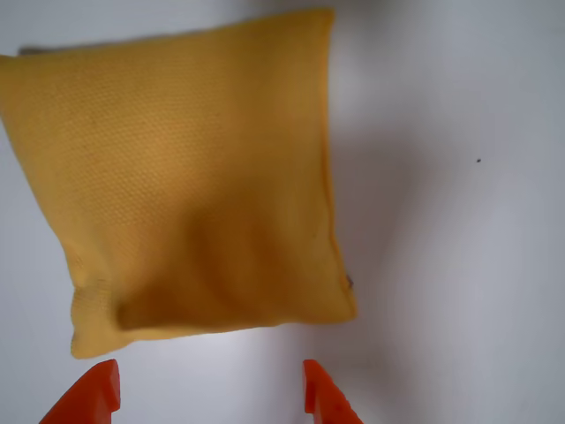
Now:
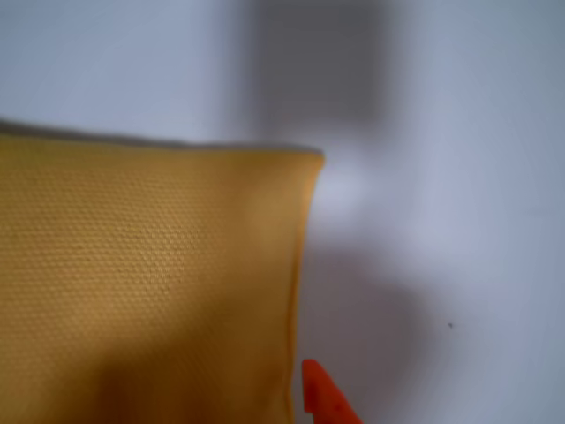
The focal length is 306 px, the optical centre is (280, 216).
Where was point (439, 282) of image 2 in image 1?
[466, 122]
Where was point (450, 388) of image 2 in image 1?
[485, 222]
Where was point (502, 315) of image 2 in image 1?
[533, 146]
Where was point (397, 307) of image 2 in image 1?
[427, 154]
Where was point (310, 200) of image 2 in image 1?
[329, 61]
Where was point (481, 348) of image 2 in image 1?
[513, 181]
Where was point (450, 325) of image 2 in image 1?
[478, 160]
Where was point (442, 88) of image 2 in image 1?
out of view
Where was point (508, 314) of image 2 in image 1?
[539, 145]
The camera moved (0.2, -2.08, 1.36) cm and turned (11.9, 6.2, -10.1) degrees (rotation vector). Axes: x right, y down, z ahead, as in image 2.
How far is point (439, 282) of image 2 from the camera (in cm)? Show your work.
Match in image 1: (466, 122)
Lens distortion: small
With the camera's turn undone = (466, 122) rotated by (-11.9, -6.2, 10.1) degrees = (426, 219)
Parallax in y = 219 - 282 = -63 px
Pixels from centre = 219 - 216 = 3 px
Depth = (focal length × move down - pixels from centre × move ahead) / parallax = (306 × (-2.08) - 3 × 1.36) / (-63) = (-636.48 - 4.08) / (-63) = -640.56 / (-63) = 10.2 cm
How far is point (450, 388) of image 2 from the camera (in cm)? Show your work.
Match in image 1: (485, 222)
Lens distortion: small
With the camera's turn undone = (485, 222) rotated by (-11.9, -6.2, 10.1) degrees = (437, 317)
Parallax in y = 317 - 388 = -71 px
Pixels from centre = 317 - 216 = 101 px
Depth = (focal length × move down - pixels from centre × move ahead) / parallax = (306 × (-2.08) - 101 × 1.36) / (-71) = (-636.48 - 137.36) / (-71) = -773.84 / (-71) = 10.9 cm
